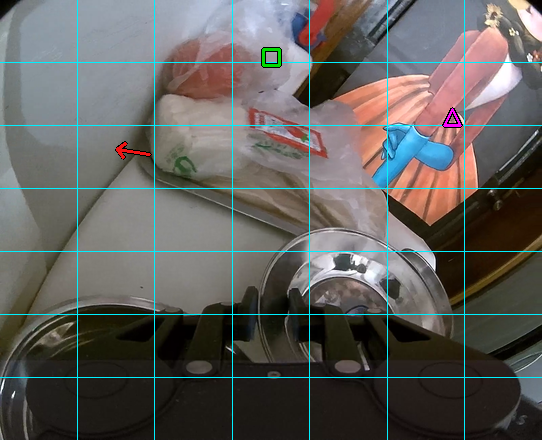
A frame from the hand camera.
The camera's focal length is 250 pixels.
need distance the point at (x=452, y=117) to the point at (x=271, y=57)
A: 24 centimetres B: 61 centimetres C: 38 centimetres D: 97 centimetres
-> B
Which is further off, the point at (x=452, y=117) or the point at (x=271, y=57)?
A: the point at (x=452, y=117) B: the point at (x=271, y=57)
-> A
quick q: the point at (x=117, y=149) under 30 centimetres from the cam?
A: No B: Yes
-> B
